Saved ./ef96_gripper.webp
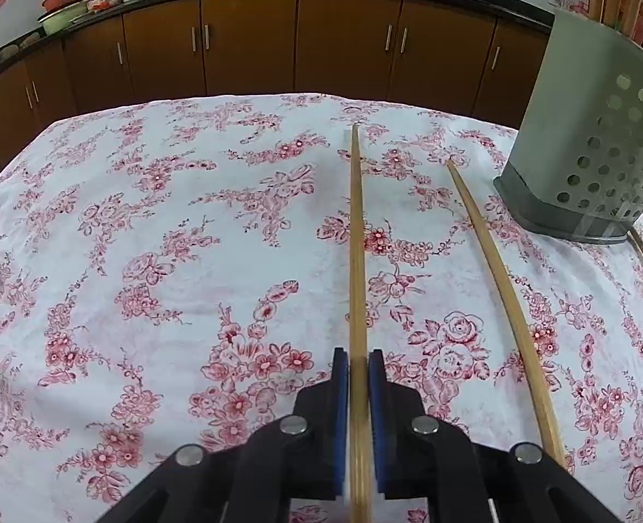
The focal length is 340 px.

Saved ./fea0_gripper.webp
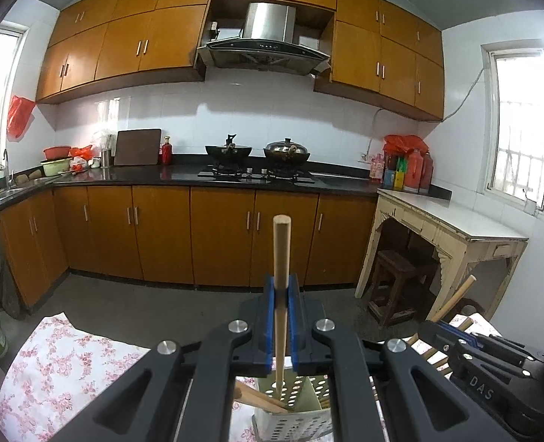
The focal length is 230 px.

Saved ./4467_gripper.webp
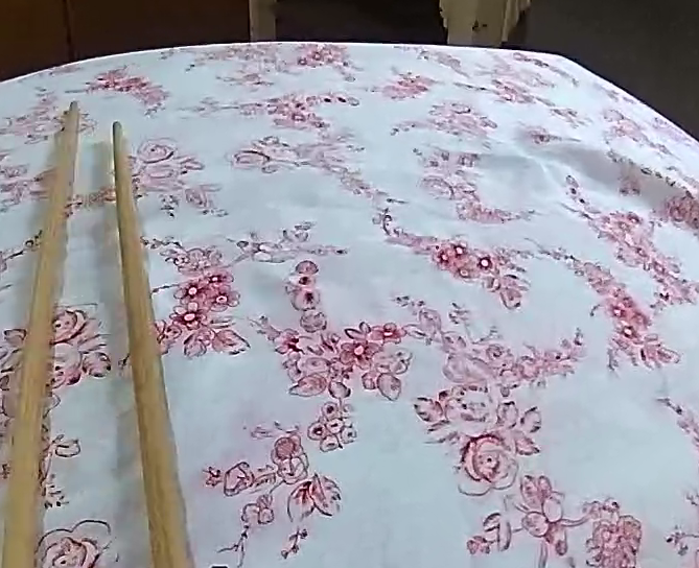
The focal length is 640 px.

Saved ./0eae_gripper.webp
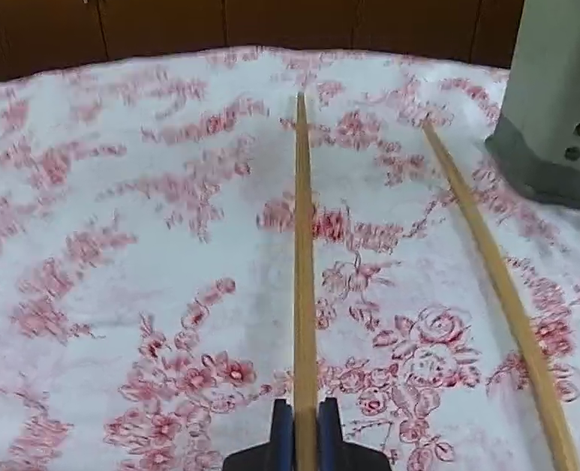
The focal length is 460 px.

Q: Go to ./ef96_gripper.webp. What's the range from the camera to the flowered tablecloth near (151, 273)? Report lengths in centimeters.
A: 15.6
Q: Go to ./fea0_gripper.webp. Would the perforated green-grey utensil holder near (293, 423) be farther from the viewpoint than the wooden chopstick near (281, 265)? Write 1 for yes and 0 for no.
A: 1
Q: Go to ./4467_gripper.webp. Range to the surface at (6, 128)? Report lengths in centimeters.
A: 28.5
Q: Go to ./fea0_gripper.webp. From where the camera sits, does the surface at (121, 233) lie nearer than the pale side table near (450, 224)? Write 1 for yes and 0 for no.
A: 0
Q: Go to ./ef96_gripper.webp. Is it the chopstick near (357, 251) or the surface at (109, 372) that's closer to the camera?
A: surface at (109, 372)
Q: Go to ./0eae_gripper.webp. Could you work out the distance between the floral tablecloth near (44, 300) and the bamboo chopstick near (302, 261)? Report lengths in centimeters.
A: 10.5
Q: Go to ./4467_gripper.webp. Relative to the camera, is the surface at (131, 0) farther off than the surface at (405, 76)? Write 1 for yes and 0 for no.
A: 1
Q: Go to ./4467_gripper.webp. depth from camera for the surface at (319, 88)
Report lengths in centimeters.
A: 35.3
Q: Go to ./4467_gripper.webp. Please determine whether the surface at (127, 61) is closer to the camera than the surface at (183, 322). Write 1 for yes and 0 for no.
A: 0
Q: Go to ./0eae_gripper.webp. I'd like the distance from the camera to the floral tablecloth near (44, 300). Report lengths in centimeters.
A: 16.6
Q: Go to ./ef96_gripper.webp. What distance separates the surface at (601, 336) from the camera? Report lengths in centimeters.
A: 13.5
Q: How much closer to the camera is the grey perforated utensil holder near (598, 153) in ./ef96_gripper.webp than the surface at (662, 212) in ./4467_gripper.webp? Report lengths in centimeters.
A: 16.8
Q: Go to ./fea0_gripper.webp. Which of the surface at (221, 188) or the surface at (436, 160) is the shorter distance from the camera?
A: surface at (221, 188)
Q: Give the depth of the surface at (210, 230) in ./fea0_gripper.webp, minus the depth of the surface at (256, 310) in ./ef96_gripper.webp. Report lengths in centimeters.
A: 120.3
